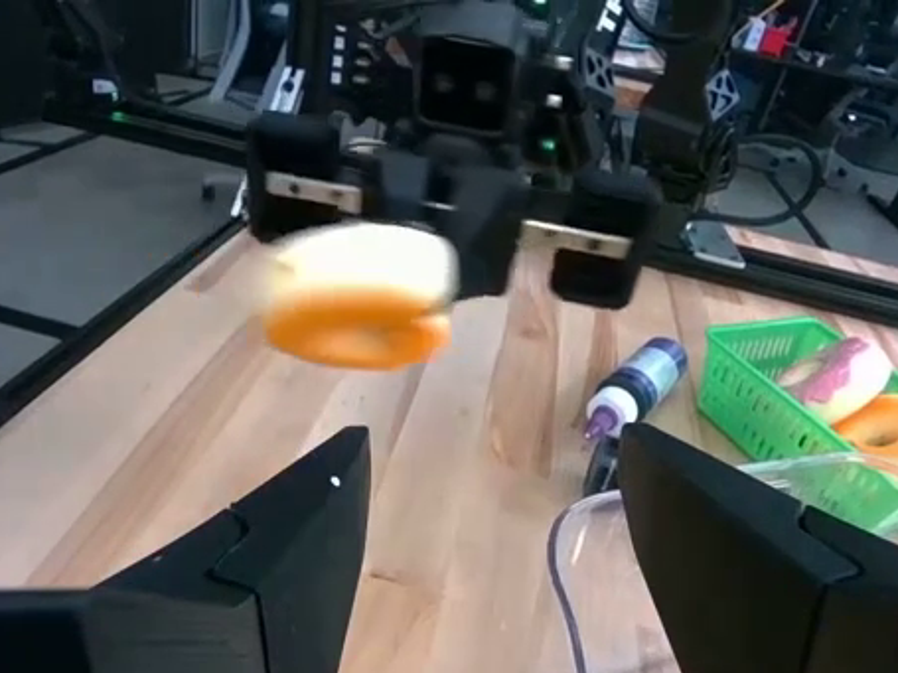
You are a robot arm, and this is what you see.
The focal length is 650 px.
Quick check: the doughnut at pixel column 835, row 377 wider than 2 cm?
Yes.
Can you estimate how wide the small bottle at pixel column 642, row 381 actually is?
Probably around 3.0 cm.
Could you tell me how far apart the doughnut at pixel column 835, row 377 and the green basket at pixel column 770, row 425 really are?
4.4 cm
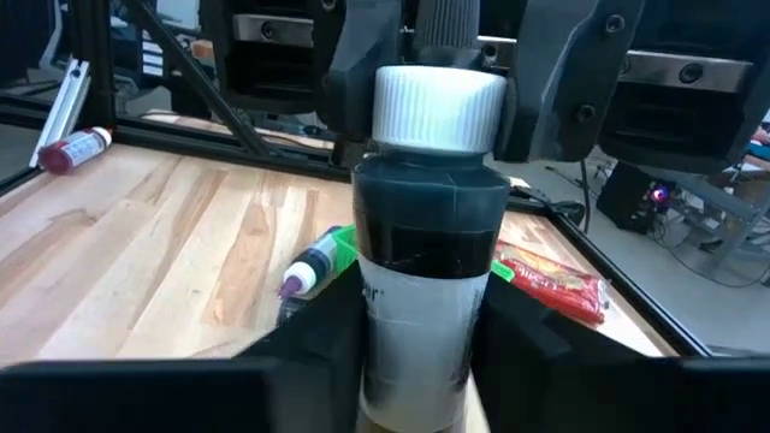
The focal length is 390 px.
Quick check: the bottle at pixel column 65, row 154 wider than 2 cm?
Yes.
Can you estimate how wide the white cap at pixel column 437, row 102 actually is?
Probably around 1.5 cm.
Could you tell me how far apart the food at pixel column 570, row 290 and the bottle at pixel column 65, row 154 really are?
60.7 cm
